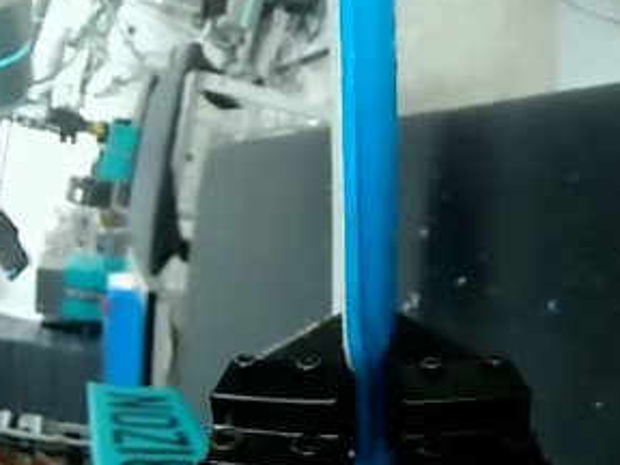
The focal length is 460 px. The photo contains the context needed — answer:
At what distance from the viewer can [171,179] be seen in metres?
1.269

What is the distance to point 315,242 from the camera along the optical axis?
35.1 cm

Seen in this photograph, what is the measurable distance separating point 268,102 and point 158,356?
2.941 feet

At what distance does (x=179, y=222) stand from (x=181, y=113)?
316mm

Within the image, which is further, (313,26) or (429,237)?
(313,26)

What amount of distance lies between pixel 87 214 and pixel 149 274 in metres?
4.175

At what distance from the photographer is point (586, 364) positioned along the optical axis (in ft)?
0.484

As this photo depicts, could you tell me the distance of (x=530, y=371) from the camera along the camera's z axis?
0.560 ft

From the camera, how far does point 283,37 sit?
7.904 feet

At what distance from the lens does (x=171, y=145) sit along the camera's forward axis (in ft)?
4.123

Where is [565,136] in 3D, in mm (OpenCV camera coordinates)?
(106, -38, 166)

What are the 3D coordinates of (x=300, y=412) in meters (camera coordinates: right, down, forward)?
(-0.002, 0.031, 0.074)

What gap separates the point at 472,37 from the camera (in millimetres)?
1170

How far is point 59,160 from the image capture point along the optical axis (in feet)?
14.981

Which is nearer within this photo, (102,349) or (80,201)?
(102,349)

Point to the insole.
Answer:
[364,123]

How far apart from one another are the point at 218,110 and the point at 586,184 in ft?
4.334

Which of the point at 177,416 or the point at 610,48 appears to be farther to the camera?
the point at 610,48
